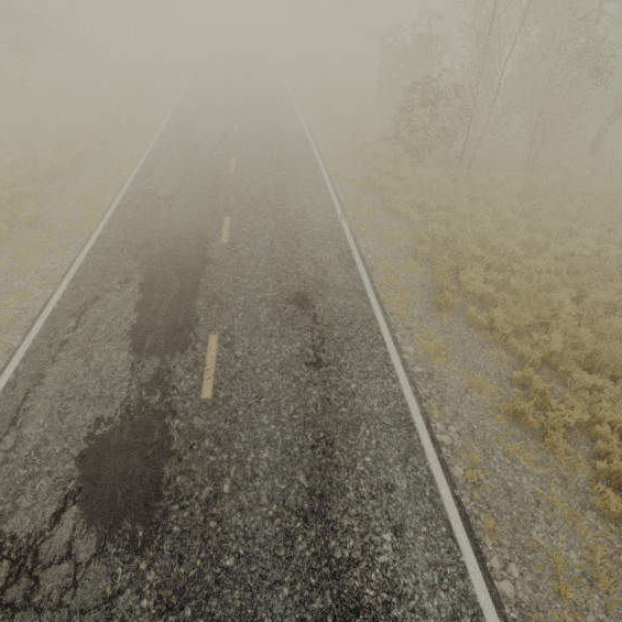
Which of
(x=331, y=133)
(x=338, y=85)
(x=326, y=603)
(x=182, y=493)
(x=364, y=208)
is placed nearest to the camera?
(x=326, y=603)

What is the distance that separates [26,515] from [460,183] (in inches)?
584

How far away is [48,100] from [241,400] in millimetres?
22746

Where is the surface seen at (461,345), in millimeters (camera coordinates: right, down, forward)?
(3262, 733, 7834)

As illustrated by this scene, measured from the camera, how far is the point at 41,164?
12.6m

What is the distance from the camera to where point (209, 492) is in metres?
4.89

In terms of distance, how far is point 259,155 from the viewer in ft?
48.2

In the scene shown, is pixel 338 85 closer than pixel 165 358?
No

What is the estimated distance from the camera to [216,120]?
18.0 meters

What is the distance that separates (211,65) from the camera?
30181mm

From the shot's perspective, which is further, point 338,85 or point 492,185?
point 338,85

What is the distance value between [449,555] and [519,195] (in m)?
13.6

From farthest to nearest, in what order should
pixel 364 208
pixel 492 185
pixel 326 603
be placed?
pixel 492 185, pixel 364 208, pixel 326 603

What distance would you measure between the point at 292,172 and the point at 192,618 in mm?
13239

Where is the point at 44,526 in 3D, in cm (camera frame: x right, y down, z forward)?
(-346, 279, 444)

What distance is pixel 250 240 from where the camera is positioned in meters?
9.78

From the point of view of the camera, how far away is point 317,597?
4199 millimetres

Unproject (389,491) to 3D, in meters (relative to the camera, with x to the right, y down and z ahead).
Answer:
(1.13, 2.62, 5.21)

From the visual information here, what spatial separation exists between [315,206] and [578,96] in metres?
11.3

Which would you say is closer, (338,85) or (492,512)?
(492,512)

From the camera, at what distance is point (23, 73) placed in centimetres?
1774
